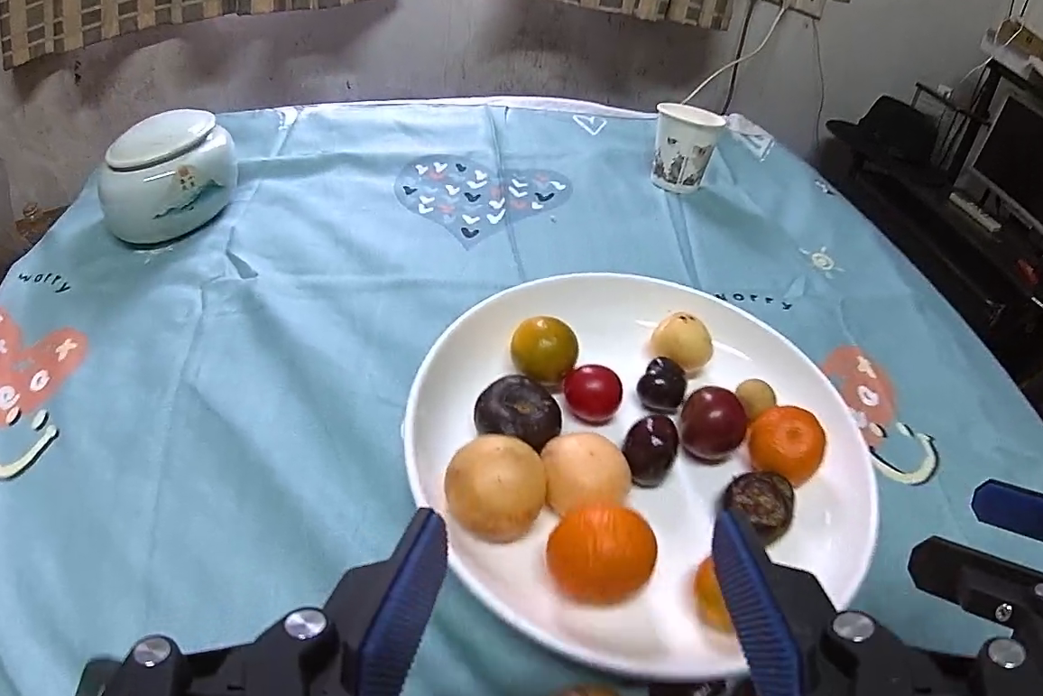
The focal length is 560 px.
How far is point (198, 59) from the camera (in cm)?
78.5
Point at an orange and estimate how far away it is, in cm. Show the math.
Pixel: (600, 544)
Opposite edges: (546, 553), (656, 553)
Size in pixels = 656 − 546 = 110 px
Real size ≈ 4.6 cm
Depth = focal length × real size ÷ size in pixels = 560 × 4.6 ÷ 110 = 23.4 cm
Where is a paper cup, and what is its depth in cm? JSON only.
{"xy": [690, 133], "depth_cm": 50.8}
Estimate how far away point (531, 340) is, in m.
0.302
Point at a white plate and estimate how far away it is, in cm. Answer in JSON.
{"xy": [655, 635], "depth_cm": 22.8}
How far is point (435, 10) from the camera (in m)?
0.896
